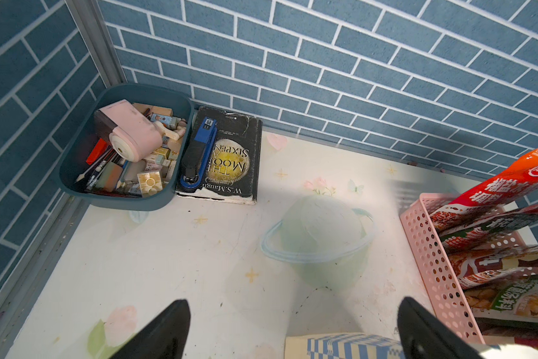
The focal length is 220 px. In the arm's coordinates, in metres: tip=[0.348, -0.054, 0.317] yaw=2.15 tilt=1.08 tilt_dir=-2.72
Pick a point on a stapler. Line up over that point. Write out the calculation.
Stapler: at (197, 154)
Going straight down, the gripper lands at: (236, 325)
Offset right in the image ≈ -0.109 m
Offset up in the image ≈ 0.240 m
Image right, in the arm's axes = (cos(yaw), sin(yaw)) = (cos(2.15), sin(2.15)) = (-0.547, 0.837)
Image up, in the arm's axes = (-sin(yaw), cos(yaw)) = (-0.837, -0.547)
Move = offset right × image right + offset up × image up = -0.109 × (-0.547, 0.837) + 0.240 × (-0.837, -0.547) = (-0.141, -0.223) m
Target = tip + move = (0.348, -0.054) + (-0.141, -0.223) = (0.207, -0.277) m
Length of the move = √((-0.141)² + (-0.223)²) = 0.264 m
Lined up already (within 0.02 m)? 0.264 ≥ 0.02, so no
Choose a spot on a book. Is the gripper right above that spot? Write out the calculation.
Book: at (229, 183)
Going straight down, the gripper lands at: (236, 325)
Offset right in the image ≈ -0.047 m
Offset up in the image ≈ 0.226 m
Image right, in the arm's axes = (cos(yaw), sin(yaw)) = (cos(2.15), sin(2.15)) = (-0.547, 0.837)
Image up, in the arm's axes = (-sin(yaw), cos(yaw)) = (-0.837, -0.547)
Move = offset right × image right + offset up × image up = -0.047 × (-0.547, 0.837) + 0.226 × (-0.837, -0.547) = (-0.163, -0.163) m
Target = tip + move = (0.348, -0.054) + (-0.163, -0.163) = (0.185, -0.217) m
Length of the move = √((-0.163)² + (-0.163)²) = 0.231 m
Lined up (within 0.02 m)? 0.231 ≥ 0.02, so no
